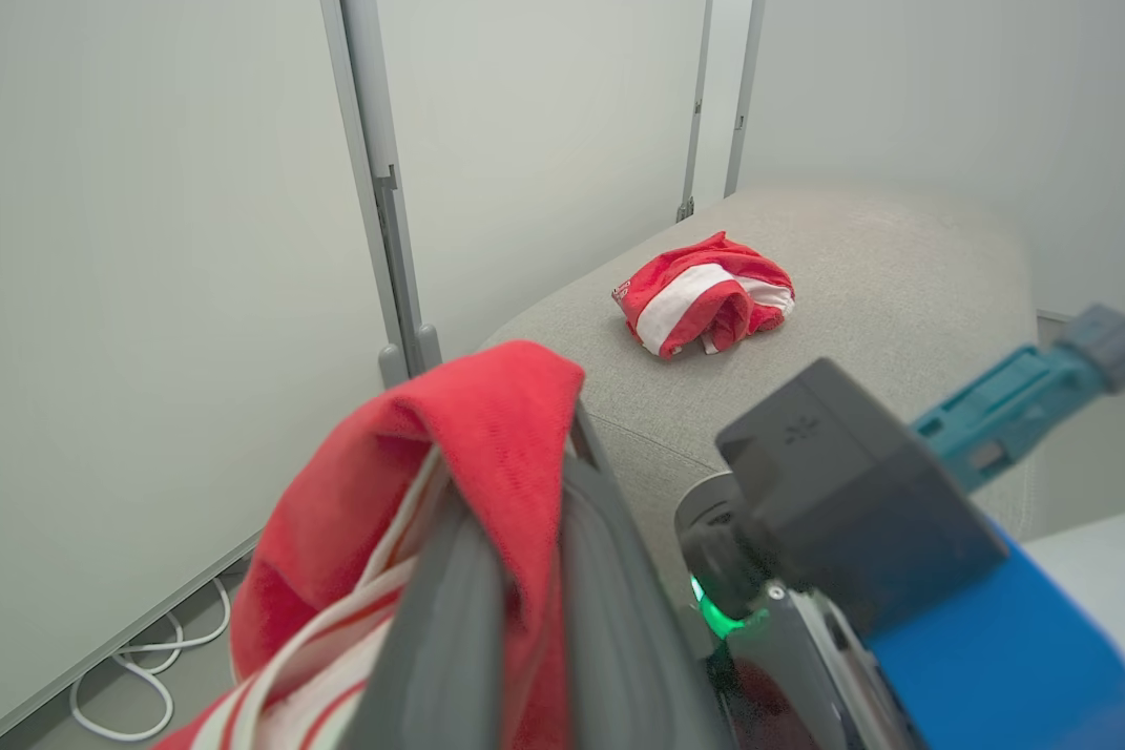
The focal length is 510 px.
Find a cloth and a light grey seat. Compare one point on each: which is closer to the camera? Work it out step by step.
Cloth: pixel (710, 291), depth: about 46.2 cm
Light grey seat: pixel (902, 263), depth: about 68.1 cm
Compare the depths: 46.2 < 68.1
Answer: cloth
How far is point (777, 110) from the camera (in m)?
1.289
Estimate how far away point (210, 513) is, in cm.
63.5
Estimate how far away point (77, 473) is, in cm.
50.4
